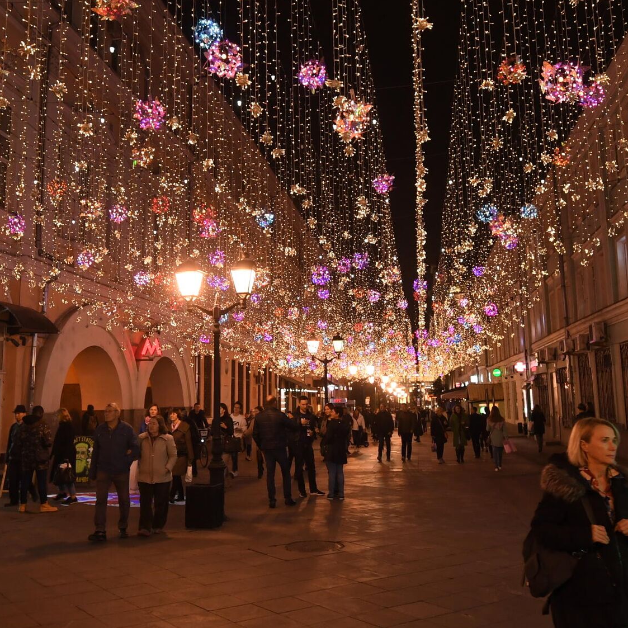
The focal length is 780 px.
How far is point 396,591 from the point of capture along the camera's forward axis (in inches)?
306

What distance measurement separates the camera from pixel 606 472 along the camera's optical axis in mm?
4086

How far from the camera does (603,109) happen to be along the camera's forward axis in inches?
979

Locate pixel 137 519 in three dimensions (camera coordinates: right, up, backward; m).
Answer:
(-2.87, -3.34, -13.21)

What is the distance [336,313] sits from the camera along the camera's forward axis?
54078 millimetres

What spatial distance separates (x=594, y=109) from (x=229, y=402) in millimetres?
22328

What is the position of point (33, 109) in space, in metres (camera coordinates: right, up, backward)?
(-7.02, 5.15, -19.90)

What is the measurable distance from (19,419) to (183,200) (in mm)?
16451

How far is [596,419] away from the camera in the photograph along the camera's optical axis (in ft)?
13.6

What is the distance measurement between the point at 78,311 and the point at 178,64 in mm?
12234

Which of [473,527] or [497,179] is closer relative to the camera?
[473,527]

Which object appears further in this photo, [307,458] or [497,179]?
[497,179]

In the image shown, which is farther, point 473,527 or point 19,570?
point 473,527

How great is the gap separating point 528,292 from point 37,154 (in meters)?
26.8

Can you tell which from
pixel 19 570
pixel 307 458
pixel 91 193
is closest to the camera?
pixel 19 570

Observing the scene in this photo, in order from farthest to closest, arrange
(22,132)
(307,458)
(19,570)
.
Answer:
(22,132)
(307,458)
(19,570)

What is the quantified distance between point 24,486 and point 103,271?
10963 mm

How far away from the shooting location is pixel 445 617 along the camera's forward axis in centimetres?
679

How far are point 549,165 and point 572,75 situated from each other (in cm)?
1542

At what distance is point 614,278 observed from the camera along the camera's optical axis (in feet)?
83.5

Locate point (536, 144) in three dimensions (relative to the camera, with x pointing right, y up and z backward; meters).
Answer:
(8.10, 6.18, -27.78)

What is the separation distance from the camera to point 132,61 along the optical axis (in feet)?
86.5

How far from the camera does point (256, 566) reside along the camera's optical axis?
29.7ft
